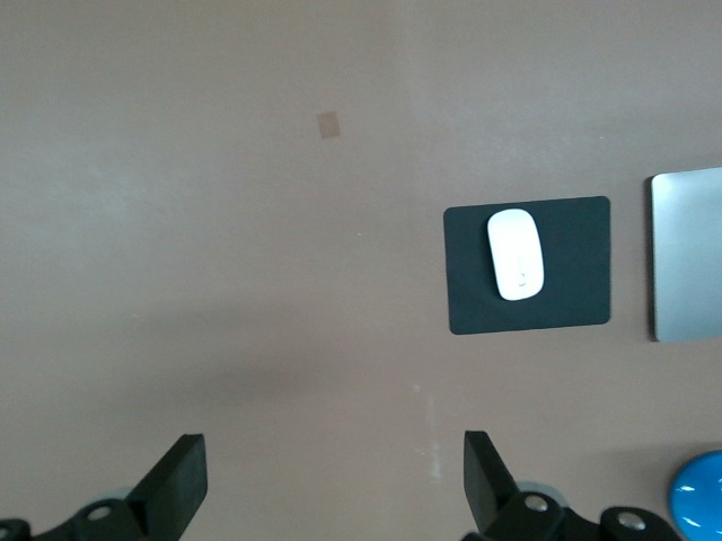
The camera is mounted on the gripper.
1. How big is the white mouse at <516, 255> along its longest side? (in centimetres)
About 11.1 centimetres.
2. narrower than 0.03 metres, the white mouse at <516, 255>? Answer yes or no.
no
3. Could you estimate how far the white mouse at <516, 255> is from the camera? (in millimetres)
Roughly 529 millimetres from the viewpoint.
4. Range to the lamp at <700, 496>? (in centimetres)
Maybe 57.8 centimetres.
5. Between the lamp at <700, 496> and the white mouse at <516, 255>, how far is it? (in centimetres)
About 41.5 centimetres.
